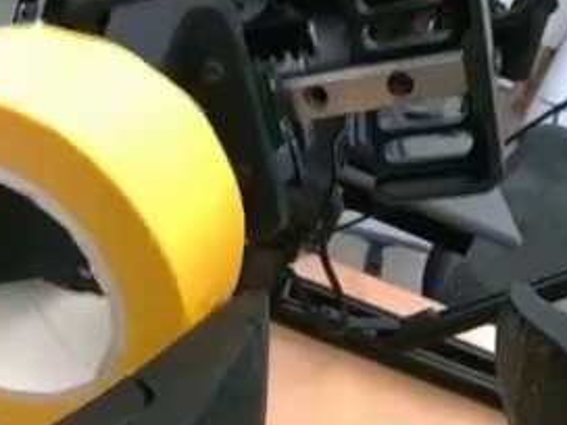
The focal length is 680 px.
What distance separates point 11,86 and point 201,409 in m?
0.045

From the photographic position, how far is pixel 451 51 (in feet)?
0.477

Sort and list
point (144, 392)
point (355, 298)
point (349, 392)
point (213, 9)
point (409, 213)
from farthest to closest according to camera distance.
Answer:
point (409, 213) > point (355, 298) > point (349, 392) > point (213, 9) > point (144, 392)

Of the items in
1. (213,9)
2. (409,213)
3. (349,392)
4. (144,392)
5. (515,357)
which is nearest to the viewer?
(144,392)

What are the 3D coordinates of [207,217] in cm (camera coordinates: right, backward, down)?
(-1.0, -9.2, 0.1)

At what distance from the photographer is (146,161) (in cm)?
8.5

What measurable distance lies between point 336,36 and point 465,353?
56.2cm

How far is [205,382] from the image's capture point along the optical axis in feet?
0.244

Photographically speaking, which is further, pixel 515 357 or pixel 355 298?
pixel 355 298

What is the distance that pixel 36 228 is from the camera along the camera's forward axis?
0.107 meters

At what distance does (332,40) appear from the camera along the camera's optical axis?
0.163m

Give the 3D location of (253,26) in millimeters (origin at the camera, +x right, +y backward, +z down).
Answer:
(-7, -160, -44)

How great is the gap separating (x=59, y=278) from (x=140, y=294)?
0.033 metres

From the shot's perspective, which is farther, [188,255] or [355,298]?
[355,298]

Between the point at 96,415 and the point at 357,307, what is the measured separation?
0.603 metres

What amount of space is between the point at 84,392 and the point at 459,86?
0.099 m

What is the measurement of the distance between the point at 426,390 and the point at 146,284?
0.577m

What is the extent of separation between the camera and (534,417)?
0.295 feet

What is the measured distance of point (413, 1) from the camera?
150 mm

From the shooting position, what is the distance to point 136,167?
83mm

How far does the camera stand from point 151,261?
8.3 cm

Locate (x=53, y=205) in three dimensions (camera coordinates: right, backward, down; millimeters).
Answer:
(-28, -84, -1)

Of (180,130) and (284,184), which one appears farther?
(284,184)
